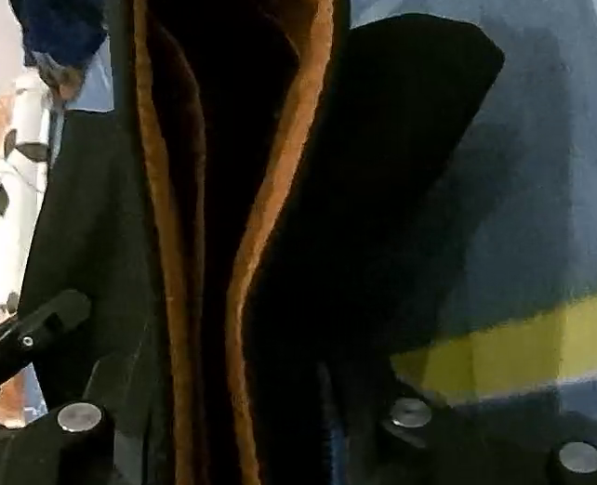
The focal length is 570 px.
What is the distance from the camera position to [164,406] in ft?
0.265

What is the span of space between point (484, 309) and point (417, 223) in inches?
1.41

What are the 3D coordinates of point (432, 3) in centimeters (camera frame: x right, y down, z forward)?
(4.4, -7.3, 16.5)

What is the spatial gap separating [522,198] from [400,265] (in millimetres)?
46

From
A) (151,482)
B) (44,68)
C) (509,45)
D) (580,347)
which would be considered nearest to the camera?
(151,482)

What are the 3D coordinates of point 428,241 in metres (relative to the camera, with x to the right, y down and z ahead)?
(0.037, 0.000, 0.160)

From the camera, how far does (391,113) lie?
0.395 ft

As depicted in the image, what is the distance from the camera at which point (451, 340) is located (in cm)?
14.7

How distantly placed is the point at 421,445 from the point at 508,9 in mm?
117

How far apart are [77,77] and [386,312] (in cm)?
63.8

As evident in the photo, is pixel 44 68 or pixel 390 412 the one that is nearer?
pixel 390 412

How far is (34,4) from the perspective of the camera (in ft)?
1.922

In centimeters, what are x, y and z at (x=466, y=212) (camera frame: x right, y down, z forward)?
(4.5, -0.7, 14.9)

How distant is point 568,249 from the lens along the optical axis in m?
0.121

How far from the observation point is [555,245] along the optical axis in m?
0.124

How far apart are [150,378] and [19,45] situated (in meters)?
0.990

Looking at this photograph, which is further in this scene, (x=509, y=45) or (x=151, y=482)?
(x=509, y=45)

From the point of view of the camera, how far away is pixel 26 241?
2.614 feet

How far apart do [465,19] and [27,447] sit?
0.152m

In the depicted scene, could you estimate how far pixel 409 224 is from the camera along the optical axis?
0.166 metres

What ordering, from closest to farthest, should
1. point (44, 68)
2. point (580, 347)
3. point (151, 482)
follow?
point (151, 482)
point (580, 347)
point (44, 68)

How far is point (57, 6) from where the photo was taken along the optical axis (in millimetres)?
562
